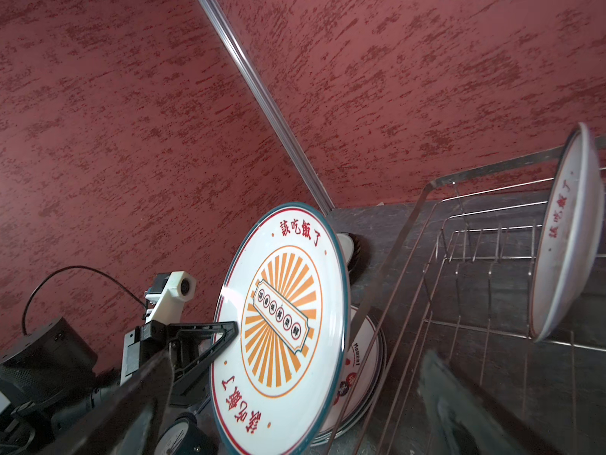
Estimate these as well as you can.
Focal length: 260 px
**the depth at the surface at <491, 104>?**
42.4 centimetres

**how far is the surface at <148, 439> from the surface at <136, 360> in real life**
20.3 centimetres

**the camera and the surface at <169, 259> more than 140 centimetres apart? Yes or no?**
no

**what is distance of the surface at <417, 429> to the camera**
27.1 centimetres

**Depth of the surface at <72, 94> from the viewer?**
55.6 centimetres

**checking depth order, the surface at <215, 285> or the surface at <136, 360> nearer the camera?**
the surface at <136, 360>

